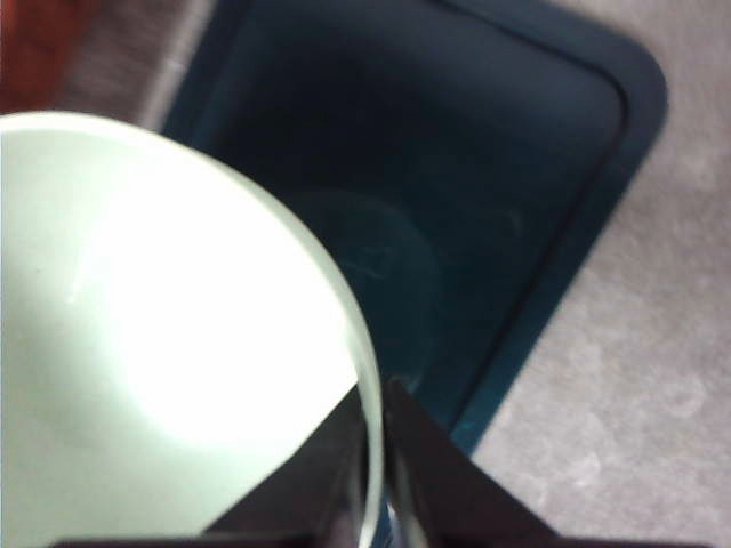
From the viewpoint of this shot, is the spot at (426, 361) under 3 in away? no
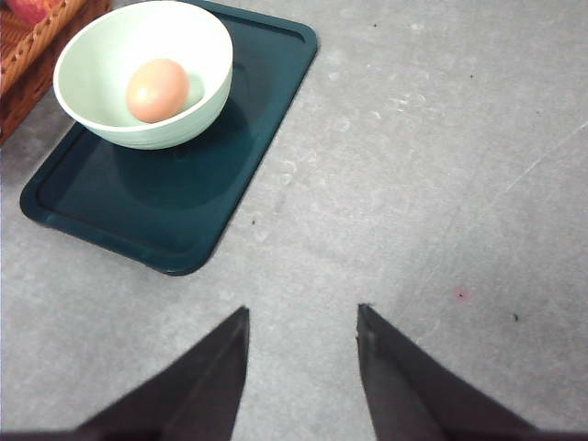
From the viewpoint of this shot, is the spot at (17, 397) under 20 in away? yes
